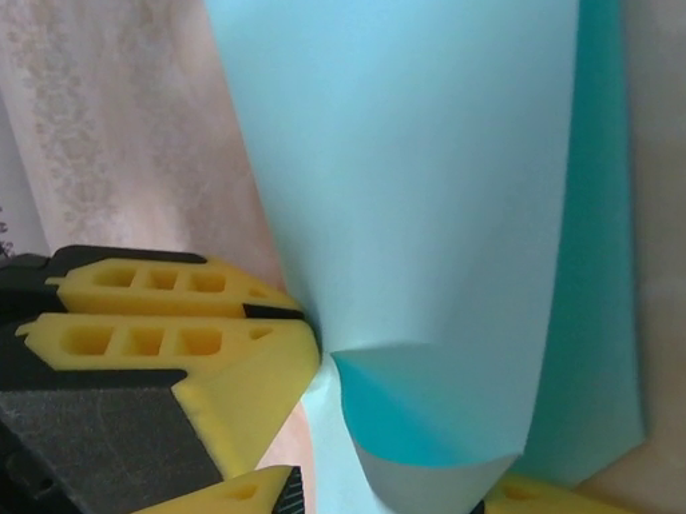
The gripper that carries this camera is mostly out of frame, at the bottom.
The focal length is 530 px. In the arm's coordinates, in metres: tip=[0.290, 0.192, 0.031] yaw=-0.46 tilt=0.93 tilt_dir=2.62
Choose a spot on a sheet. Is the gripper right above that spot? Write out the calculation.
Sheet: at (404, 167)
Where the gripper would land: (407, 476)
Error right in the image: about -0.018 m
Error up in the image: about 0.052 m
Image right, in the arm's axes = (cos(yaw), sin(yaw)) = (cos(-0.46), sin(-0.46)) = (0.896, -0.444)
Image up, in the arm's axes = (-sin(yaw), cos(yaw)) = (0.444, 0.896)
Move = error right * image right + error up * image up = -0.018 * (0.896, -0.444) + 0.052 * (0.444, 0.896) = (0.007, 0.055) m
Target = tip + move = (0.290, 0.192) + (0.007, 0.055) = (0.297, 0.247) m
Length of the move = sqrt(0.007^2 + 0.055^2) = 0.055 m
Lined up (within 0.02 m)? 0.055 >= 0.02, so no
